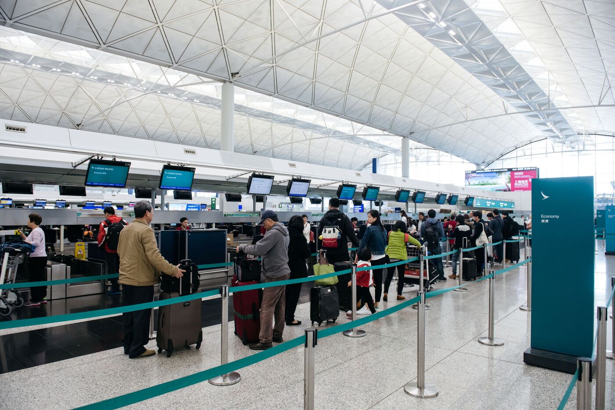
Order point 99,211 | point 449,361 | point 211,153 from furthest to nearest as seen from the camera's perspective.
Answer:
point 99,211 → point 211,153 → point 449,361

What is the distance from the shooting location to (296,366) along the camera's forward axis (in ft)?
14.7

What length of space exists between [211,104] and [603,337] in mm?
28332

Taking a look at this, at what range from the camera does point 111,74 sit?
22.7 m

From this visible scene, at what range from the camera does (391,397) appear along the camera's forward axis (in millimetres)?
3729

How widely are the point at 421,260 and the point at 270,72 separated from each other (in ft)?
44.4

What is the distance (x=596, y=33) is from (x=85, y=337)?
22.9 m

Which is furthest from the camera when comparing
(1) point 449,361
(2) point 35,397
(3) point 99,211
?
(3) point 99,211

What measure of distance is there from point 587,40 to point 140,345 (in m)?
23.3

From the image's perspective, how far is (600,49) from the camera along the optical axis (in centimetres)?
1920

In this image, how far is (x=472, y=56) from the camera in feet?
66.3

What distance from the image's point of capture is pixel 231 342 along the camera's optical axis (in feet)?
17.5

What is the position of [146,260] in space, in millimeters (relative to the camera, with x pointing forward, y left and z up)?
(4770, 2036, -695)

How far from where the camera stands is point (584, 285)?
13.9 feet

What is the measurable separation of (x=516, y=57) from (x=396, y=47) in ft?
25.6

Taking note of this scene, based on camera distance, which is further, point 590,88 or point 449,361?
point 590,88

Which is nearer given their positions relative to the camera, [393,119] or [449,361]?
[449,361]

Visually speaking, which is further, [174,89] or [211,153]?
[174,89]

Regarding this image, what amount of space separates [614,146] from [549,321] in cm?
4641

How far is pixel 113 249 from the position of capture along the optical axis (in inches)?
305

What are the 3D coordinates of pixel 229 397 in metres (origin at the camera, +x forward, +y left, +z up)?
(3.68, 0.76, -1.88)

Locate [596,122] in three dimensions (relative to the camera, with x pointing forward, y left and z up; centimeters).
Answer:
(3688, -2817, 803)

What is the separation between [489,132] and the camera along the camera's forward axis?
4034 cm
